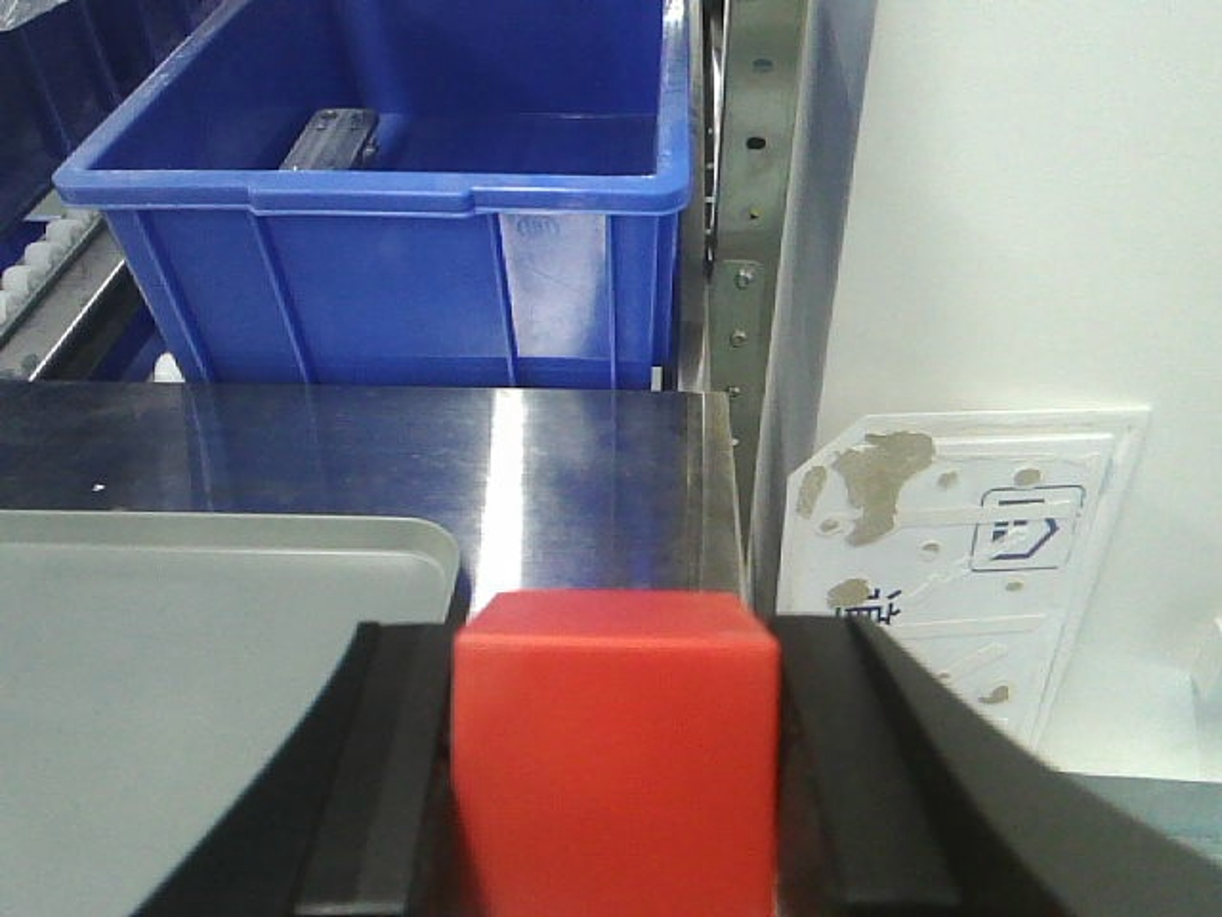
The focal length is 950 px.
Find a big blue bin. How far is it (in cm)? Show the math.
Pixel: (382, 230)
Opposite edges: (60, 193), (692, 193)
Size in the image = 692 - 60 = 632 px
True size ≈ 34.4 cm
Depth = focal length × true size / size in the image = 950 × 34.4 / 632 = 51.7 cm
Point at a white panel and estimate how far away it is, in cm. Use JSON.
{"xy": [976, 554], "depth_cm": 94.0}
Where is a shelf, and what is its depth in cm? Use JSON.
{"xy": [751, 213], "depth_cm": 66.6}
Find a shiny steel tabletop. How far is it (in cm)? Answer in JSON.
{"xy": [573, 459], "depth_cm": 53.4}
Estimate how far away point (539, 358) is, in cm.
59.6
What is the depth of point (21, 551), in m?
0.471
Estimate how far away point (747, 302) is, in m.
0.699
